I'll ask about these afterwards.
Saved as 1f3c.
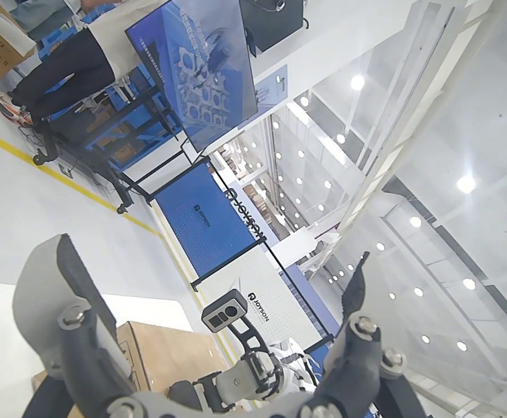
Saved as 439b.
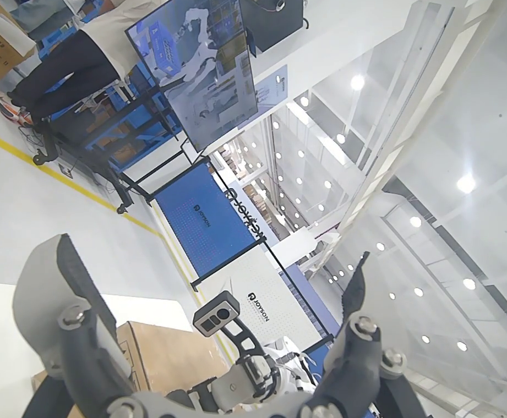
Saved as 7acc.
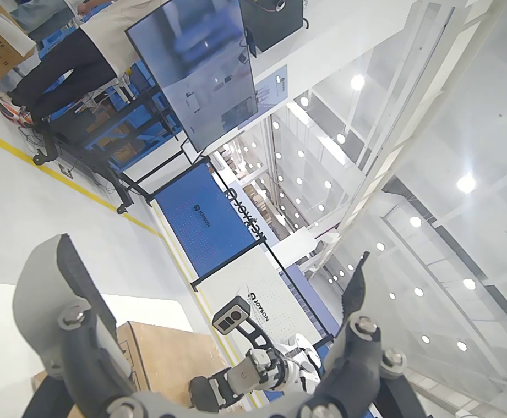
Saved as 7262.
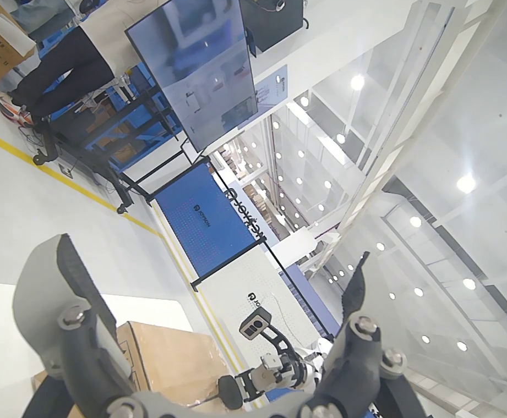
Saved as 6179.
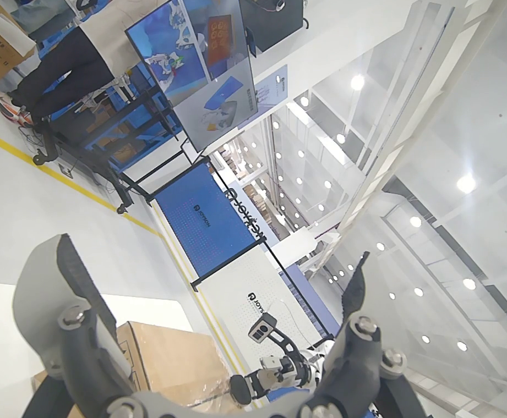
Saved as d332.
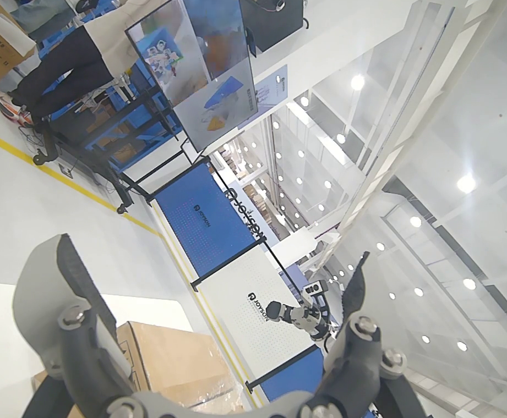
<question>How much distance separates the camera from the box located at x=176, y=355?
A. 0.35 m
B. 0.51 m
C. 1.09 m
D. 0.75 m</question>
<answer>A</answer>
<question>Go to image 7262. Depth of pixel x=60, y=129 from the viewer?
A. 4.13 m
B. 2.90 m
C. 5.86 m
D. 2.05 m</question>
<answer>D</answer>
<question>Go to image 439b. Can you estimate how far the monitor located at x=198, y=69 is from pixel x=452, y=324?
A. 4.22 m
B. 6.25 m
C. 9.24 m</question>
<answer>B</answer>
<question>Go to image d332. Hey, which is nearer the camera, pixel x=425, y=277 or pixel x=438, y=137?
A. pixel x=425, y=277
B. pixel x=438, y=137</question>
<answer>B</answer>
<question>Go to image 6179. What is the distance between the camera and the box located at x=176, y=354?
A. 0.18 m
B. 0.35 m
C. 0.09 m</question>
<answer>B</answer>
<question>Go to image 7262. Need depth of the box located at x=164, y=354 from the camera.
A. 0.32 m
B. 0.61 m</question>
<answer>A</answer>
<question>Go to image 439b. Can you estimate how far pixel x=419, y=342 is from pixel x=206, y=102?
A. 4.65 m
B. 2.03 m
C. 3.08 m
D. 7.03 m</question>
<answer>D</answer>
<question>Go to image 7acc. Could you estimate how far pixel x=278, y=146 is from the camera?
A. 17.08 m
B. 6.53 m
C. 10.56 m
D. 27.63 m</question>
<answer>B</answer>
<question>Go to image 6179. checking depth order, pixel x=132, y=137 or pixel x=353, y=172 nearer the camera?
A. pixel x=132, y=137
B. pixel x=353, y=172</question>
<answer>A</answer>
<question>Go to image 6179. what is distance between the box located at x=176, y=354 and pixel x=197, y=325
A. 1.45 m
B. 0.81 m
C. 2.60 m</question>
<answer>C</answer>
